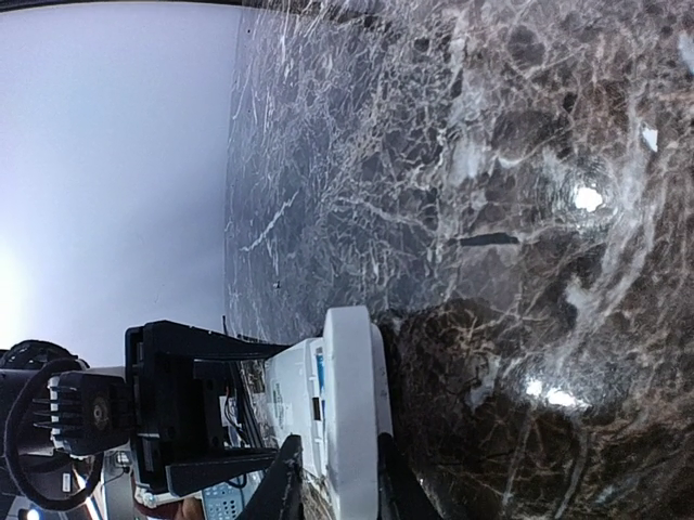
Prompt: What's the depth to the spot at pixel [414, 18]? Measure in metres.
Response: ~0.091 metres

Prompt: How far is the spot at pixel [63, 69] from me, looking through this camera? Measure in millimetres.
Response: ~578 millimetres

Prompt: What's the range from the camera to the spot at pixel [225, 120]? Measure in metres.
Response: ~0.717 metres

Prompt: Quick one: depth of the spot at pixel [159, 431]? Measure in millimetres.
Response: ~176 millimetres

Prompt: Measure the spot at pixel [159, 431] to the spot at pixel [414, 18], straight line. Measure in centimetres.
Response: ~22.2 centimetres

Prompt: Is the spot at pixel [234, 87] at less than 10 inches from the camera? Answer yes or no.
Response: no

